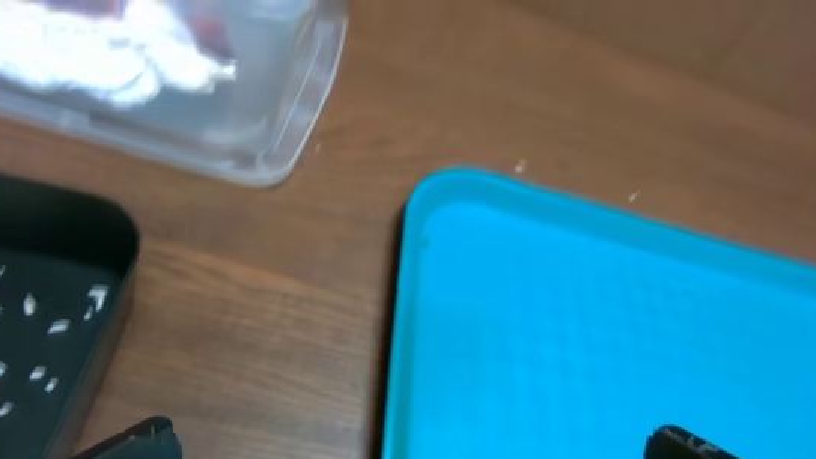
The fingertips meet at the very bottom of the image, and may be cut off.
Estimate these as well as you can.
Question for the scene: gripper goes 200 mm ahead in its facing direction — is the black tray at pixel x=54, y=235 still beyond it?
no
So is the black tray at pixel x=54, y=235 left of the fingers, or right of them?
left
